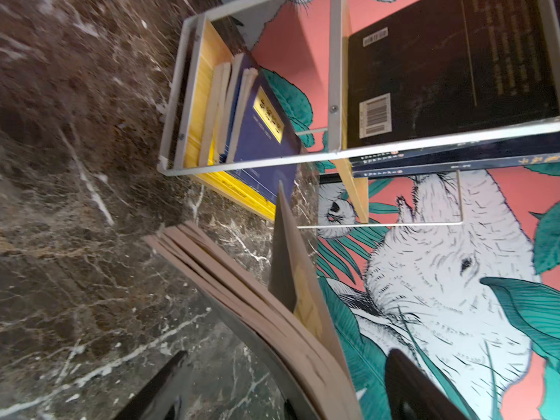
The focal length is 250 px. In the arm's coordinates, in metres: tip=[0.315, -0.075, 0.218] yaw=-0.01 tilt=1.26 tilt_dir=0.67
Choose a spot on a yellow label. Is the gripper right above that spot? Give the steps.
Yellow label: at (264, 108)
Where the gripper would land: (0, 323)
Gap right in the image ≈ 0.195 m
Gap up in the image ≈ 0.237 m
Image right, in the arm's axes = (cos(yaw), sin(yaw)) = (cos(-0.01), sin(-0.01)) = (1.000, -0.010)
Image up, in the arm's axes = (-sin(yaw), cos(yaw)) = (0.010, 1.000)
Move = gap right × image right + gap up × image up = 0.195 × (1.000, -0.010) + 0.237 × (0.010, 1.000) = (0.197, 0.235) m
Goal = tip + move = (0.315, -0.075) + (0.197, 0.235) = (0.512, 0.160) m
Length of the move = √(0.197² + 0.235²) = 0.307 m
Lined up (within 0.02 m)? 0.307 ≥ 0.02, so no
